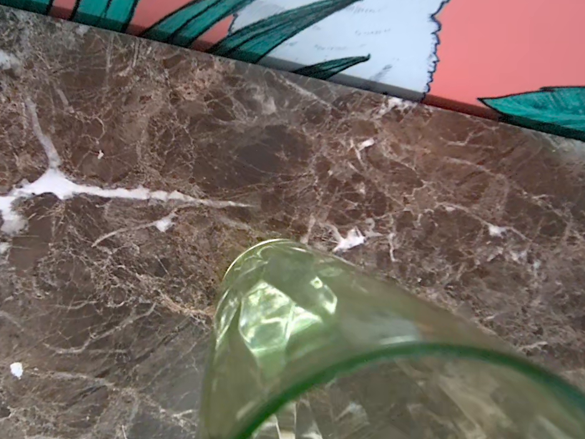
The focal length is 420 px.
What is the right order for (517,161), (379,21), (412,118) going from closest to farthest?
1. (379,21)
2. (412,118)
3. (517,161)

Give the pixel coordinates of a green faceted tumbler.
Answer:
[324, 331]

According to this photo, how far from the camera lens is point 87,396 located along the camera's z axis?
0.18 metres

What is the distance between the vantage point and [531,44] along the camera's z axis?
26.4 centimetres

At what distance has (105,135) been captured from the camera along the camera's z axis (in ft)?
0.67

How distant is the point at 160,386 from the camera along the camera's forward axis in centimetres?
19.6

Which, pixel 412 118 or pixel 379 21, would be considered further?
pixel 412 118

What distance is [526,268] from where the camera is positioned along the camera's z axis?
29.3cm

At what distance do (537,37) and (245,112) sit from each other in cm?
15.7

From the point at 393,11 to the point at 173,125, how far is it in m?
0.13

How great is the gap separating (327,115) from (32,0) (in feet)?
0.59

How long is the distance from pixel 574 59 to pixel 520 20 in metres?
0.05

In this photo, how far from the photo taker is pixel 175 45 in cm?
25.3

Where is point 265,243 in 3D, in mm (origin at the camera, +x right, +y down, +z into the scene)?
(-17, 12, 231)

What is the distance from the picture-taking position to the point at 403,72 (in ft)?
0.94

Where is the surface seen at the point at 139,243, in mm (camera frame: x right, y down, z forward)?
(-79, 11, 204)

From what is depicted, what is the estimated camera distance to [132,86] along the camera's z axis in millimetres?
215

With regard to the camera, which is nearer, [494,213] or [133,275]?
[133,275]
